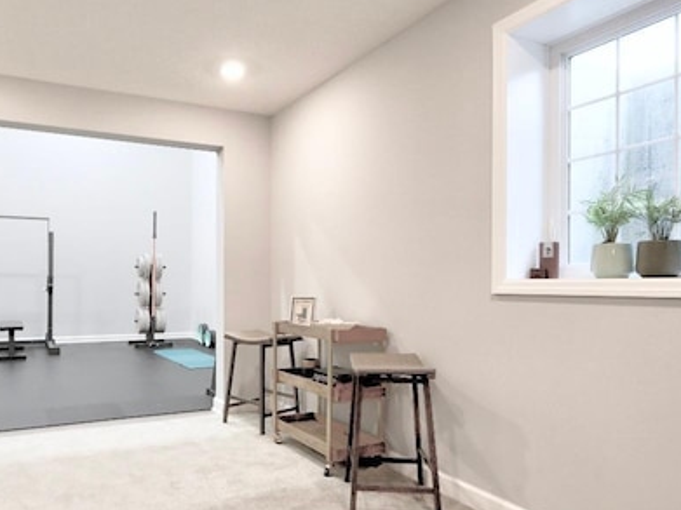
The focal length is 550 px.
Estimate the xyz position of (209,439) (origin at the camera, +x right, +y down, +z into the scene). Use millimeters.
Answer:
(-869, 1224, 3471)

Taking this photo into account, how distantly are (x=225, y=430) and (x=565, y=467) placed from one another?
2270 mm

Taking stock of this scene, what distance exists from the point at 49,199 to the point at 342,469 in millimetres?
7117

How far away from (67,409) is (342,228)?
104 inches

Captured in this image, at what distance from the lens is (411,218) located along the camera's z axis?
303 cm

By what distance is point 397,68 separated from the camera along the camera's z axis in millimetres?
3180

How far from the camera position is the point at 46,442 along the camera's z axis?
3242 mm

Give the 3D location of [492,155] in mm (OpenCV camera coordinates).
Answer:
(658, -435, 2586)

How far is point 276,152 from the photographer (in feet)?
14.6

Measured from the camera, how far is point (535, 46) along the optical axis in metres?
2.64

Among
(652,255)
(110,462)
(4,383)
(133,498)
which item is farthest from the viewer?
(4,383)

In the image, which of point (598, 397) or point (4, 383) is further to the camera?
point (4, 383)

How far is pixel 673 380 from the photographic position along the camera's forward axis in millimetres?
1930

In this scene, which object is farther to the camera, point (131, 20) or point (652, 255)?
point (131, 20)

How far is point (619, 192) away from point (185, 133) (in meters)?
2.99

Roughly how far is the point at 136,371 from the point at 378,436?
12.2ft

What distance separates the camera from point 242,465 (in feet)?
9.81

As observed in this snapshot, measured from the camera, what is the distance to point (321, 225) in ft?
12.6

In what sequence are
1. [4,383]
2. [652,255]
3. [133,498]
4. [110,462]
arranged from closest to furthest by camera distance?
[652,255] → [133,498] → [110,462] → [4,383]

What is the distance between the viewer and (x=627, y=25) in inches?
94.7

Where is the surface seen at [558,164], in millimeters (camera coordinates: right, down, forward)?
(949, -394, 2617)

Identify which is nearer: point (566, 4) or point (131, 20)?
point (566, 4)

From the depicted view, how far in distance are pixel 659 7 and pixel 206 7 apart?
1.95 m
